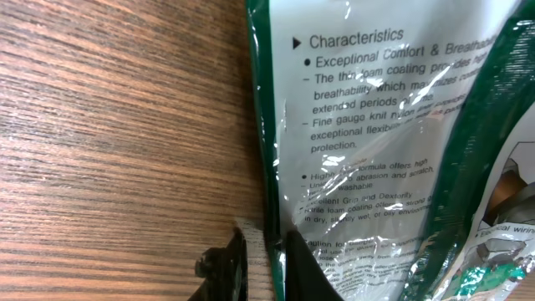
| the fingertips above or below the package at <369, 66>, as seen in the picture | below |
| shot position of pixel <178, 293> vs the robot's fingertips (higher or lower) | lower |
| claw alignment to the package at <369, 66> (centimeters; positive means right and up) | +2.6, +6.2 |
